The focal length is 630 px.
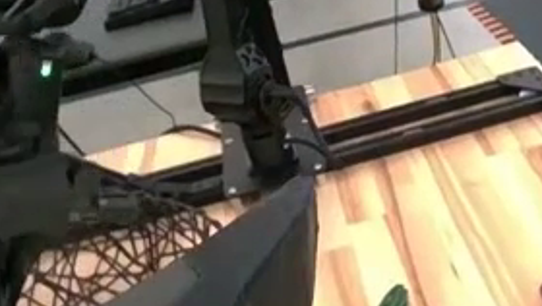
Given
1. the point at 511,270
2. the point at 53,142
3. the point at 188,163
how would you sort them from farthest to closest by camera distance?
1. the point at 188,163
2. the point at 511,270
3. the point at 53,142

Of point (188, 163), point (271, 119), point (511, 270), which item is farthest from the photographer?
point (188, 163)

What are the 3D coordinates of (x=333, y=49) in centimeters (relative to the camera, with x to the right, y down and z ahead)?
(28.3, -45.8, 275.1)

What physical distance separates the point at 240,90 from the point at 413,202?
9.20 inches

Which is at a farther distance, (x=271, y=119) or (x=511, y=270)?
(x=271, y=119)

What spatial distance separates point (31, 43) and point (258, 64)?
0.29 meters

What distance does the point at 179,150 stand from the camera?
36.31 inches

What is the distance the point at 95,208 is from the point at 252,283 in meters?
0.47

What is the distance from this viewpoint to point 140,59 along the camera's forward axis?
1061mm

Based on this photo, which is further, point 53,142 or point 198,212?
point 198,212

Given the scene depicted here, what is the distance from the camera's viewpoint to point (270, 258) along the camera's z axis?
0.252 feet

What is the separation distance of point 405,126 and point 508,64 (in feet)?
0.68

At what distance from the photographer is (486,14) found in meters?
2.74

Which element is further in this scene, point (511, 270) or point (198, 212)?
point (198, 212)

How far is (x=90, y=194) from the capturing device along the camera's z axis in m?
0.53

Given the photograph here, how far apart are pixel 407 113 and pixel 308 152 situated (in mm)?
152

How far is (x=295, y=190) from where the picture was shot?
101 millimetres

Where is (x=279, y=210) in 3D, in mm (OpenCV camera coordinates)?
(2, 8, 92)

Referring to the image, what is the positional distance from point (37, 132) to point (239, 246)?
17.52 inches

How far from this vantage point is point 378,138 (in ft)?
2.66

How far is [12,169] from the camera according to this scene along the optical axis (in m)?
0.48

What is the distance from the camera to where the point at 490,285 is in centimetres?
59.7

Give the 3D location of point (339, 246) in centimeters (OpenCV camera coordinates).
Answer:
(7.8, 10.2, 69.6)
